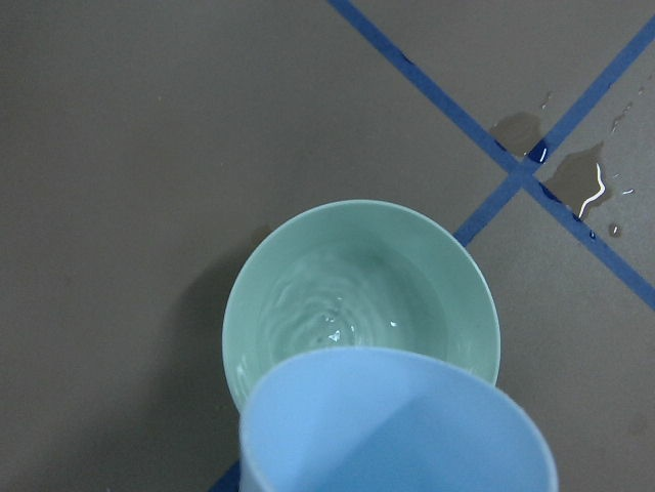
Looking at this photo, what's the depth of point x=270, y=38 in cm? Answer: Roughly 27.8cm from the viewpoint.
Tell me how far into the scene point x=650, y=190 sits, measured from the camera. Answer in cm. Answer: Looks like 27.4cm.
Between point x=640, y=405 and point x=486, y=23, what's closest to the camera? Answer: That would be point x=640, y=405.
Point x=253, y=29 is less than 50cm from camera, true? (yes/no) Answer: yes
